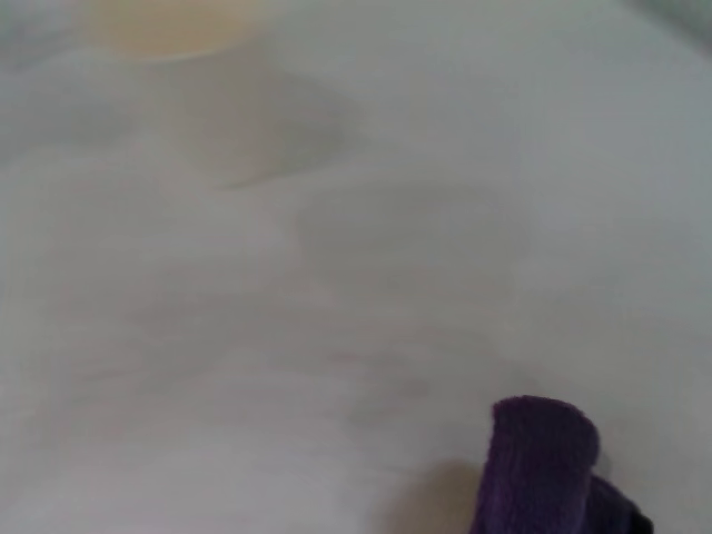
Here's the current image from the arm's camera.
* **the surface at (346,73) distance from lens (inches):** 14.8
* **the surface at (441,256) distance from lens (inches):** 12.2
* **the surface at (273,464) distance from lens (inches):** 10.5
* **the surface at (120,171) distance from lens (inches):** 13.3
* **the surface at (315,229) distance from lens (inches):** 12.5
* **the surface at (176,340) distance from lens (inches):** 11.5
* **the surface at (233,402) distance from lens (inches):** 11.0
